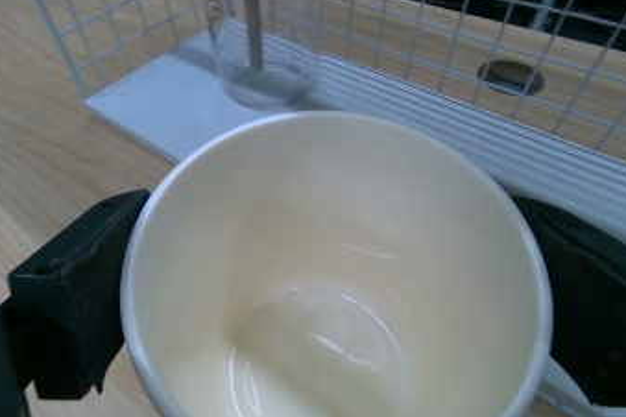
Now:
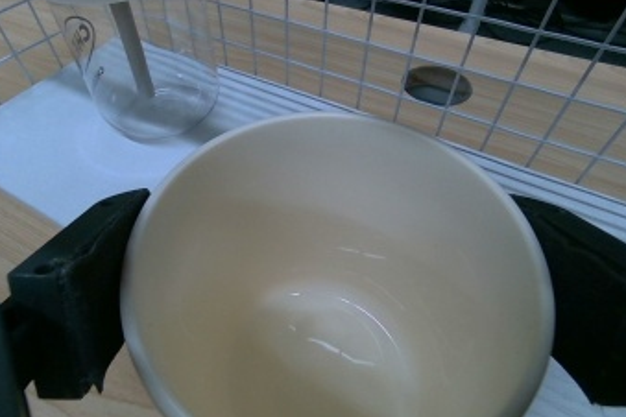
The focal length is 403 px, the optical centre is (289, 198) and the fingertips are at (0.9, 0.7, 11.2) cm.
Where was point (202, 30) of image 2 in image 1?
[309, 20]
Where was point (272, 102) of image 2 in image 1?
[363, 82]
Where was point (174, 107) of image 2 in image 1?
[278, 82]
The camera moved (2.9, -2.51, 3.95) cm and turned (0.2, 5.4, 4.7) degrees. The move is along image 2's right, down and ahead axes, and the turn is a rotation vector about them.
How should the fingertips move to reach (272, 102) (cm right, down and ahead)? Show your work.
Match in image 1: (363, 82)
Lens distortion: small
Without the rotation = (363, 82) rotated by (-0.2, -5.4, -4.7) degrees = (315, 81)
Parallax in x = 315 − 272 = 43 px
Pixels from centre = 315 − 289 = 26 px
Depth = (focal length × move right − pixels from centre × move ahead) ÷ parallax = (403 × 2.9 − 26 × 3.95) ÷ 43 = (1168.7 − 102.7) ÷ 43 = 1066 ÷ 43 = 24.8 cm
Right of the camera = (x − centre x) × depth ÷ focal length = (272 − 289) × 24.8 ÷ 403 = -1.0 cm
Down from the camera = (y − centre y) × depth ÷ focal length = (102 − 198) × 24.8 ÷ 403 = -5.9 cm
Offset = (right, down, depth) − fingertips = (-1.0, -5.9, 24.8) − (0.9, 0.7, 11.2) = (-1.9, -6.6, 13.6) cm
Between the fingers? no
